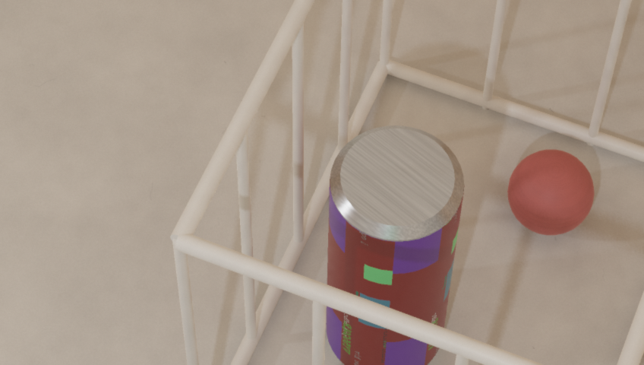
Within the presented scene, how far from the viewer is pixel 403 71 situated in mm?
904

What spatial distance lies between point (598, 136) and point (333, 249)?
0.190m

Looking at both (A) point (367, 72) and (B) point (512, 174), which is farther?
(A) point (367, 72)

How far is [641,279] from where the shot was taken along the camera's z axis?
854mm

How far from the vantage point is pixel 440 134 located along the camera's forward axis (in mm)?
895

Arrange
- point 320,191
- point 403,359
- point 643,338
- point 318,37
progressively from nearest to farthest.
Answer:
point 643,338
point 403,359
point 320,191
point 318,37

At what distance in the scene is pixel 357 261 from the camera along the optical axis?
2.420 feet

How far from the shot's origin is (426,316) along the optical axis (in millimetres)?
779

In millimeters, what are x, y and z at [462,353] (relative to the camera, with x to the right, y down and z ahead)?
(48, 59, 631)

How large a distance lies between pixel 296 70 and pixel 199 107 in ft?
0.569

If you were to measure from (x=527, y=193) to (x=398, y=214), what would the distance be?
14.0cm

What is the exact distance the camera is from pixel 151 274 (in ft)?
2.797

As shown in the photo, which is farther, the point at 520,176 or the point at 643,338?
the point at 520,176

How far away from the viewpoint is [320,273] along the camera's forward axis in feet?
2.802

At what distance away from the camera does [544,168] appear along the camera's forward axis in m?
0.839

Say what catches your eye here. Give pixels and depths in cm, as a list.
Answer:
- can [392,239]: 71.4 cm

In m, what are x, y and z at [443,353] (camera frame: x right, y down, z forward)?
(0.055, 0.077, 0.833)

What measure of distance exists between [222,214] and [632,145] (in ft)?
0.651
